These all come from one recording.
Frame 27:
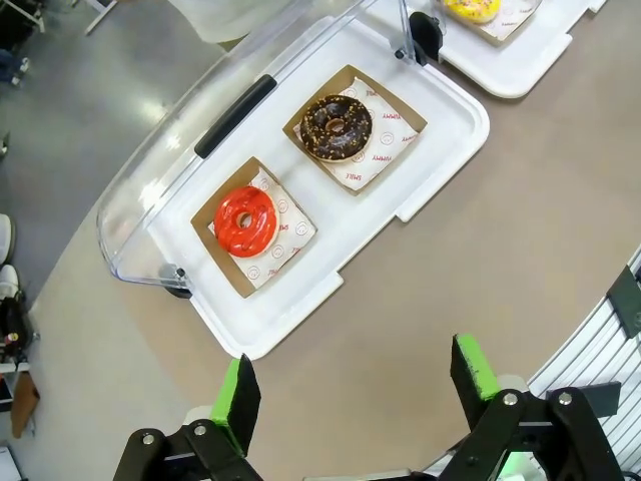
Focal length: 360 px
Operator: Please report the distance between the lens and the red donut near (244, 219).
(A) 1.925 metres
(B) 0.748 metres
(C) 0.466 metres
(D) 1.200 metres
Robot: C
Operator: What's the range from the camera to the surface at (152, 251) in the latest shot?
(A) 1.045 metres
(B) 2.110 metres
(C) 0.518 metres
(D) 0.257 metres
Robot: C
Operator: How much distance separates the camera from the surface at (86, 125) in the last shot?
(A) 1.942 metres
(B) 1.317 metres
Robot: A
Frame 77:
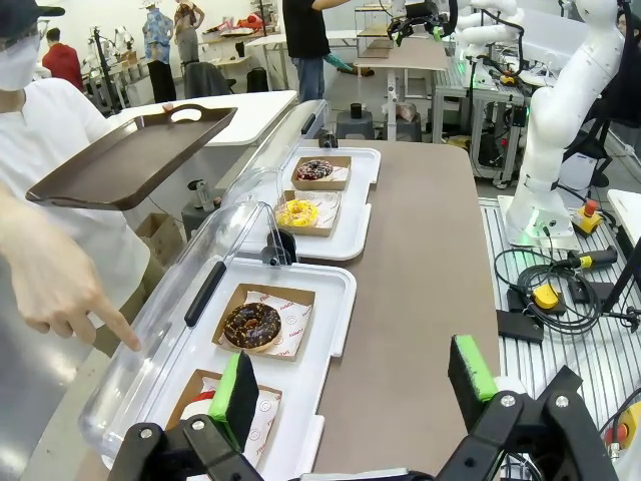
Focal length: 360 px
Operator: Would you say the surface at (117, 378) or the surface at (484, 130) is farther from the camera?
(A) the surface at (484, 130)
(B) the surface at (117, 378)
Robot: A
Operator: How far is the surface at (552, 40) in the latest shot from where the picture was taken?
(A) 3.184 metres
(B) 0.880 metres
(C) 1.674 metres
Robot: C
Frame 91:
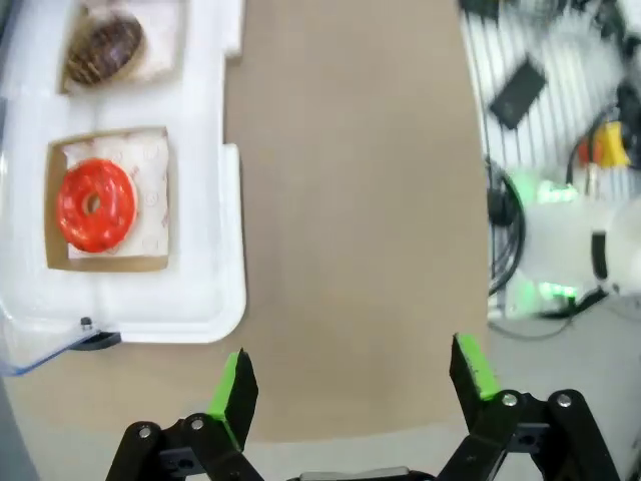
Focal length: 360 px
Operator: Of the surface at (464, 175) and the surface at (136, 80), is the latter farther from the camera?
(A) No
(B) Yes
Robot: A
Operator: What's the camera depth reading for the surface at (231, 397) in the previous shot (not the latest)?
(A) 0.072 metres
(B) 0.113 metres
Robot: B
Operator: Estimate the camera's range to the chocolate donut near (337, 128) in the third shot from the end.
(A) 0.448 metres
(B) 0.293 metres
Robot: A
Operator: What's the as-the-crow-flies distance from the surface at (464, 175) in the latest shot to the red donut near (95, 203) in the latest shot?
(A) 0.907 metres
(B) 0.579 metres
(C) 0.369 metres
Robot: C
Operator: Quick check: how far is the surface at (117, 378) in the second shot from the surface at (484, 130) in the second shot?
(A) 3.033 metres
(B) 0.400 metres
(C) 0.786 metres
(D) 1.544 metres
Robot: A
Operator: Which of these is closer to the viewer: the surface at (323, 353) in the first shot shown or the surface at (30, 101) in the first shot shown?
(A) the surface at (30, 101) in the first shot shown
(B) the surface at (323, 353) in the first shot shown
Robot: B
